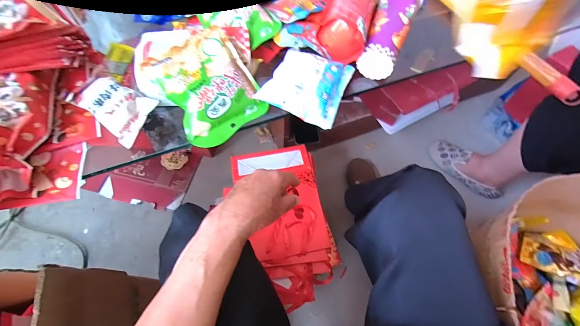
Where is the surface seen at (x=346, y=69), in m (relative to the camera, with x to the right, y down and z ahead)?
(0.091, -0.151, 0.432)

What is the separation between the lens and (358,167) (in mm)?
859

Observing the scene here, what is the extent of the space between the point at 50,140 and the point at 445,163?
39.11 inches

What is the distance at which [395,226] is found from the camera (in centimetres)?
37.0

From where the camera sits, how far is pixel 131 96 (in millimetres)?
390

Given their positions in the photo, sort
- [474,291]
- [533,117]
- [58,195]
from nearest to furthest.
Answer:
[474,291], [58,195], [533,117]

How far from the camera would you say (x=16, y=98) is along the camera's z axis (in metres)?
0.35

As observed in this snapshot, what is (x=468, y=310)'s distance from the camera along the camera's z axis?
30.3 centimetres

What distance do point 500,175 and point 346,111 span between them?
490 mm

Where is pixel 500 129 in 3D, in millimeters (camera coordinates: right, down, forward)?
(745, -117, 954)

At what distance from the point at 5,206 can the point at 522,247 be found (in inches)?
36.71

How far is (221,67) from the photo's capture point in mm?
393

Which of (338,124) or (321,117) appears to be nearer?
(321,117)

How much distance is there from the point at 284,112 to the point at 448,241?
28.6 centimetres

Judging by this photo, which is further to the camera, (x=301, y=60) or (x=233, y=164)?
(x=233, y=164)

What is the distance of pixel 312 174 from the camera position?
2.140 ft

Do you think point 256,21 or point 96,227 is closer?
point 256,21

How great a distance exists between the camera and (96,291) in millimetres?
420

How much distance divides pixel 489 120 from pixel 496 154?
26.6 centimetres

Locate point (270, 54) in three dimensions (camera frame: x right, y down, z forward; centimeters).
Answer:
(-3.3, -18.9, 46.8)

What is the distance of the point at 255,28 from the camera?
434 millimetres

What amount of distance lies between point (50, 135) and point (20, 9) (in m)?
0.21

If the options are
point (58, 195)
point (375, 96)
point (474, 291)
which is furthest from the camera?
point (375, 96)
